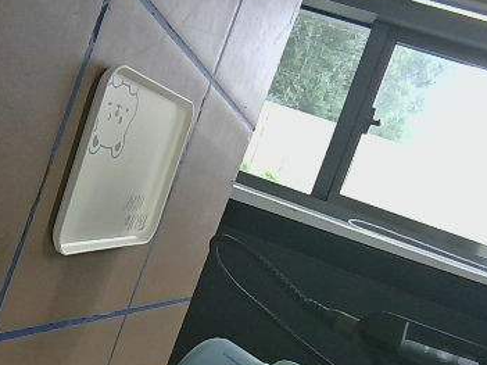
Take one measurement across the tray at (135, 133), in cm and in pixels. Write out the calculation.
Physical size ≈ 22.3 cm
Edge pixels: (98, 249), (152, 81)
Apparent size = √((152 - 98)² + (249 - 81)²) = 176 px
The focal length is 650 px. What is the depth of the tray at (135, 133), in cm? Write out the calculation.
Distance from the camera = focal length · physical size / apparent size = 650 · 22.3 / 176 = 82.4 cm
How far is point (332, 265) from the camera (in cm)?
216.3
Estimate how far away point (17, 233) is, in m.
0.64
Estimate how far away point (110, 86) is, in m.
0.71
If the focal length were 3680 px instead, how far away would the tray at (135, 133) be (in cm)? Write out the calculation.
Distance from the camera = focal length · physical size / apparent size = 3680 · 22.3 / 176 = 466.3 cm
